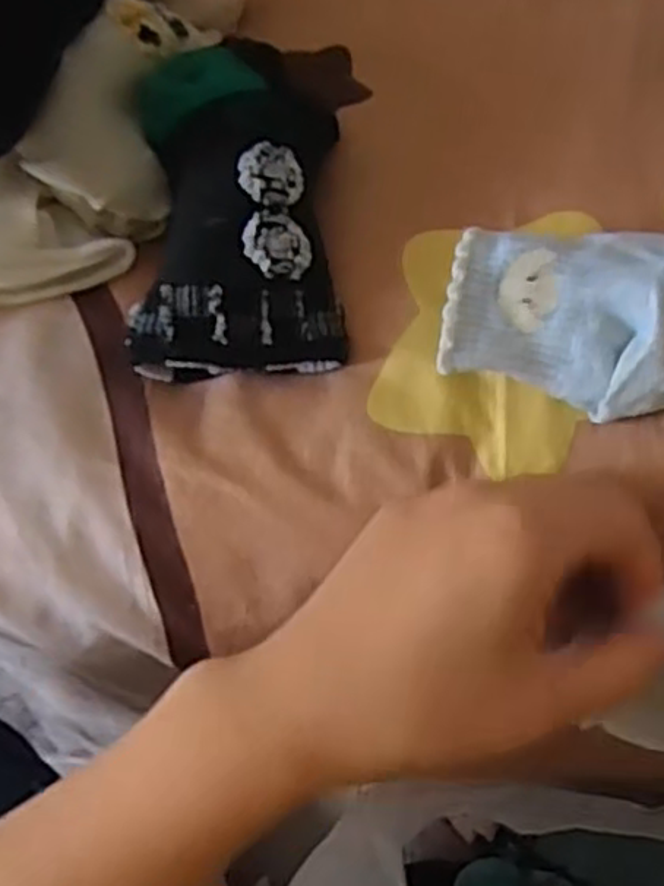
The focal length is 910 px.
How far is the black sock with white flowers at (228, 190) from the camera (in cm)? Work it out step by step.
Edges: (247, 38), (237, 372)
True span ≈ 12.3 cm
Span in the image = √((247 − 237)² + (372 − 38)²) = 334 px
Depth = focal length × true span / span in the image = 910 × 12.3 / 334 = 33.5 cm
